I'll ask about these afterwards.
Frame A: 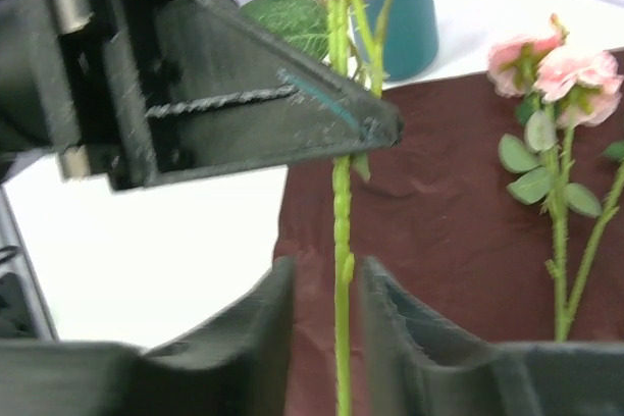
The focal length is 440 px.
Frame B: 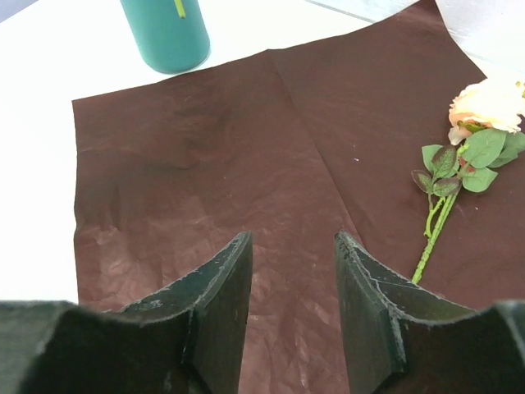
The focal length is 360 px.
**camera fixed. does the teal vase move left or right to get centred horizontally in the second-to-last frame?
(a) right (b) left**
b

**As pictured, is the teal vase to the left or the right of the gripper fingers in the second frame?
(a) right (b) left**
b

